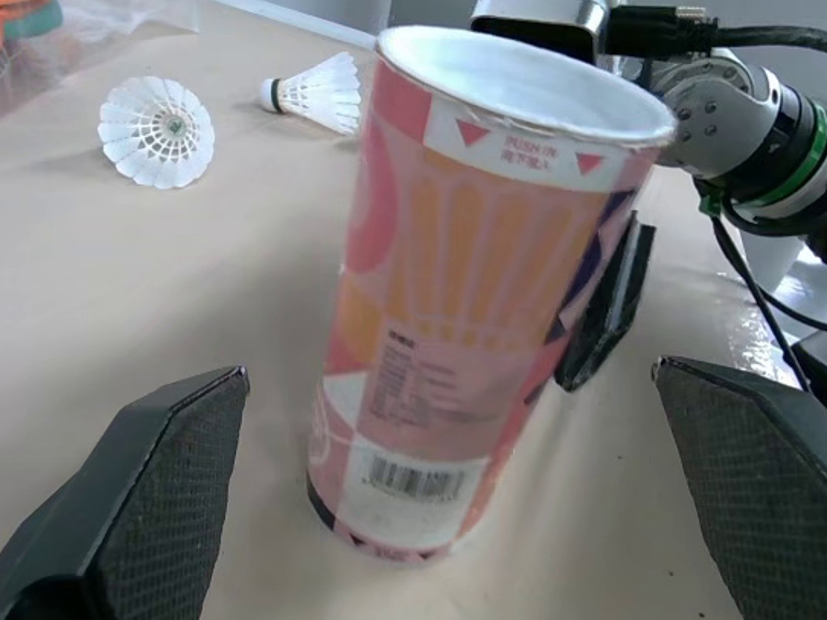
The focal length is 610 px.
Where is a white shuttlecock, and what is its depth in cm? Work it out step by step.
Pixel: (154, 125)
Edges: (100, 125), (213, 140)
Size in the image = sqrt((213 - 100)^2 + (140 - 125)^2) = 114 px
Actual size ≈ 6.1 cm
Depth = focal length * actual size / size in the image = 610 * 6.1 / 114 = 32.6 cm
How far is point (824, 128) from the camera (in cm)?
31.0
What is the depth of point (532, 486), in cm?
22.7
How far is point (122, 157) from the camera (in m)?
0.34
